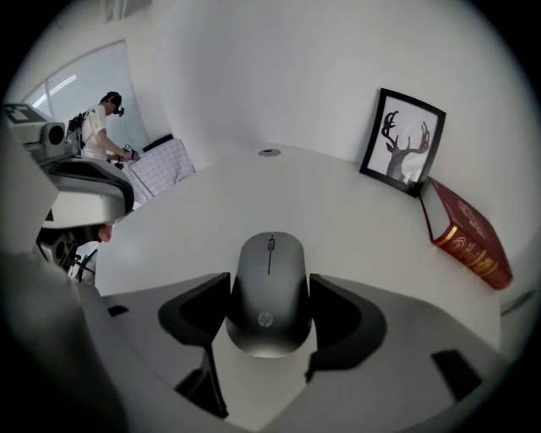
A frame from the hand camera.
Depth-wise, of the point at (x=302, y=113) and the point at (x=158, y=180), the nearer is the point at (x=302, y=113).
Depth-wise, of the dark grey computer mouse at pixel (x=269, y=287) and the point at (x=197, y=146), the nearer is the dark grey computer mouse at pixel (x=269, y=287).
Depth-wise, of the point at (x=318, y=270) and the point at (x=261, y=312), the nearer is the point at (x=261, y=312).
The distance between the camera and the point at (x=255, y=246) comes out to 10.9cm.
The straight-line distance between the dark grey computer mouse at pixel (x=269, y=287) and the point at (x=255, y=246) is 3.7cm.
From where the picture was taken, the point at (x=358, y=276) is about 12.0cm away.
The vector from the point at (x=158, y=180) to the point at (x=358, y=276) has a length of 150.6cm.
